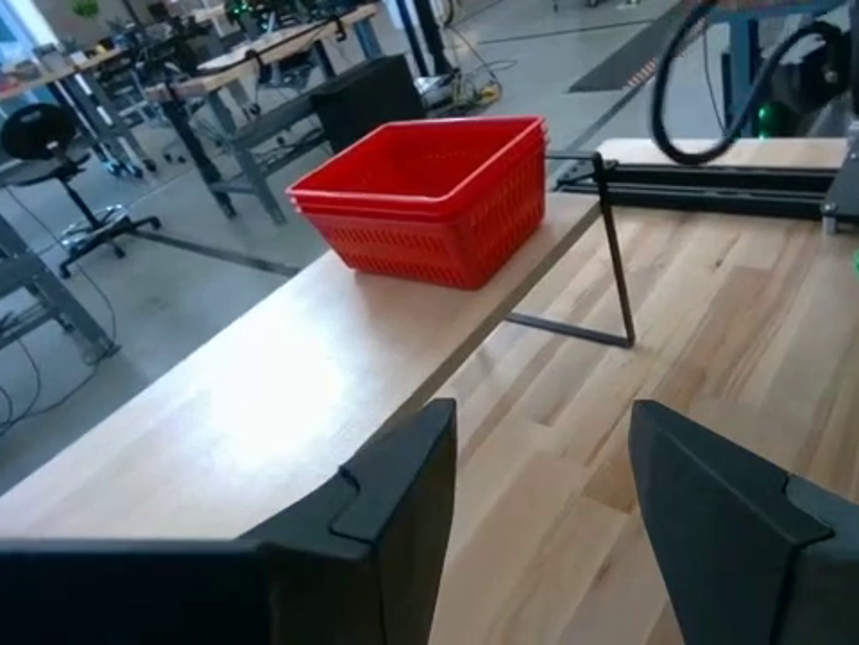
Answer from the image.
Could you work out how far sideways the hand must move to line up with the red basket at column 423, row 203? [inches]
left by 2.2 inches
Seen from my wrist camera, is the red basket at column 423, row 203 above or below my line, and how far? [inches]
up by 0.3 inches
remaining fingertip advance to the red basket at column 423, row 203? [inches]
about 9.7 inches
